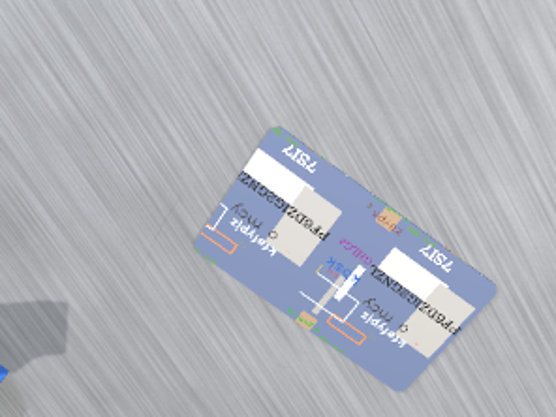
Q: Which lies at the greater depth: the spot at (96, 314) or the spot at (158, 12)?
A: spot at (96, 314)
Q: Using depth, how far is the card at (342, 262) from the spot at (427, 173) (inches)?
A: 1.6
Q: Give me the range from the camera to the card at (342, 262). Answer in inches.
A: 10.6
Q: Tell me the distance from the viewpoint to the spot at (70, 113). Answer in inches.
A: 10.9
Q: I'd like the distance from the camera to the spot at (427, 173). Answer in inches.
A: 9.8
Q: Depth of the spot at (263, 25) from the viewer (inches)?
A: 9.7
